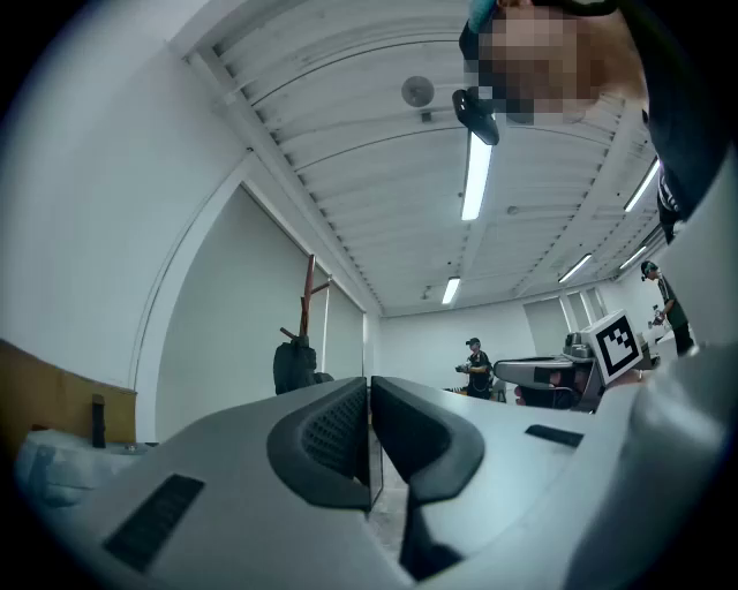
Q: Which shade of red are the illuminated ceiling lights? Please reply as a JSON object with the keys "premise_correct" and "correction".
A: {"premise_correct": false, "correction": "The illuminated ceiling lights are white, not red."}
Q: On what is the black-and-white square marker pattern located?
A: On a handheld device at right
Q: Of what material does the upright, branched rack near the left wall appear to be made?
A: Wood
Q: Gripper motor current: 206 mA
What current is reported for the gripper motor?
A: The reported gripper motor current is 206 mA.
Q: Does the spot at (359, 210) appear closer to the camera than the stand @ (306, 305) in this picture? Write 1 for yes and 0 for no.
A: 0
